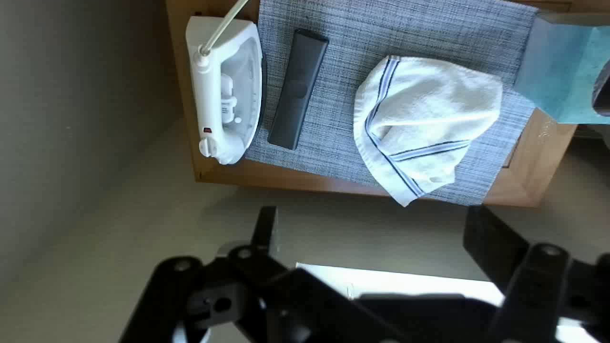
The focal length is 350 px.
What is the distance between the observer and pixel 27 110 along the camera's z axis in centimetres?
58.3

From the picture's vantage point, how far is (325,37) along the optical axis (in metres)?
0.524

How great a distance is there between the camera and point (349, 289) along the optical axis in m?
0.603

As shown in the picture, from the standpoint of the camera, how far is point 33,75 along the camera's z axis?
581mm

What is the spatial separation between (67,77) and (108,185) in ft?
0.804

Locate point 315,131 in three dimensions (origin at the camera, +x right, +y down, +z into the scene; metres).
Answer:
(0.014, -0.074, 0.608)

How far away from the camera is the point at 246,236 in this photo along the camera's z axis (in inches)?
26.47

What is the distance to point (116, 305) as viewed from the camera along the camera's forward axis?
1.814 feet

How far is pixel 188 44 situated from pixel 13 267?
50.4 cm

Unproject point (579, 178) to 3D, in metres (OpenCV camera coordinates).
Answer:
(0.640, 0.012, 0.822)

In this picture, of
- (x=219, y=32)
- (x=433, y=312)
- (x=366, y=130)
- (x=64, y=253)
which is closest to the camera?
(x=433, y=312)

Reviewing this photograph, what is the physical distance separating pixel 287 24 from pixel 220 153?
0.217 metres

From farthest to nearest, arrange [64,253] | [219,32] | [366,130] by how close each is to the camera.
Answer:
[64,253] → [366,130] → [219,32]

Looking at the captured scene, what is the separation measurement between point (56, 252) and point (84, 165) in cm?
18.1

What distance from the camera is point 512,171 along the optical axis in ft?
2.124

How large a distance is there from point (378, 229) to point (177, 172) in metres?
0.476

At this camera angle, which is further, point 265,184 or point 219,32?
point 265,184

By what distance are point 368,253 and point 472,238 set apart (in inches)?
20.32

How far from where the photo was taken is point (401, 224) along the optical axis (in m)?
0.712

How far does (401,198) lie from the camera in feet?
2.173

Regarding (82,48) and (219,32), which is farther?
(82,48)

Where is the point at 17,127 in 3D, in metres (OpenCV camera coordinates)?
(-0.473, -0.075, 0.572)

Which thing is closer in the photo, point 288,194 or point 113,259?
point 113,259
